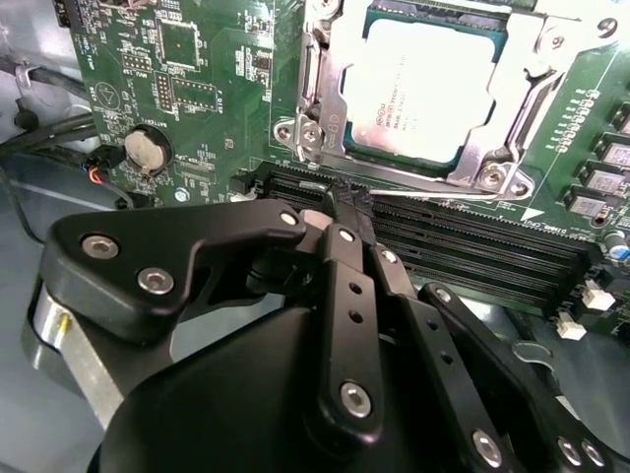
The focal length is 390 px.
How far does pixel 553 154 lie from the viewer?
0.446 ft

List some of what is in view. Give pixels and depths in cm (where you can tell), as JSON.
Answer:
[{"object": "thin wire locking lever", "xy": [433, 193]}, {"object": "cpu cover", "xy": [534, 103], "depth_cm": 12.4}, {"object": "green circuit board", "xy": [198, 94], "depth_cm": 16.1}]

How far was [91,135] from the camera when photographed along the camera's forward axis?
0.671 ft

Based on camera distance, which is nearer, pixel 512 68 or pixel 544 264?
pixel 512 68

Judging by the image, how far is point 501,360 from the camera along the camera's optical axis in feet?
0.32

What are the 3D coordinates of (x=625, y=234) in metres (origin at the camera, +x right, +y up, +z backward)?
(0.118, 0.000, -0.146)

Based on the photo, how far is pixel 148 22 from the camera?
0.15 meters

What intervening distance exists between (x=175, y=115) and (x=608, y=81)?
6.29 inches

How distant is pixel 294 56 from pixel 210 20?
0.03 m

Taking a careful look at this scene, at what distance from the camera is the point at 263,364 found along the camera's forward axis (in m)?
0.07

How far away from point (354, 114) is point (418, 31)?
0.03 m

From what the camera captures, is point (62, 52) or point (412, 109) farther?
point (62, 52)

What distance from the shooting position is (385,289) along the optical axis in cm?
10.8

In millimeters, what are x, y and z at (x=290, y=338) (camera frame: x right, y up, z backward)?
(-5, -21, -80)

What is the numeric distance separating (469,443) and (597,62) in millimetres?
117

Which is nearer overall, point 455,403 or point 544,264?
point 455,403

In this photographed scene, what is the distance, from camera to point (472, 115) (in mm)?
129

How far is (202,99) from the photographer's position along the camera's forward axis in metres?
0.16
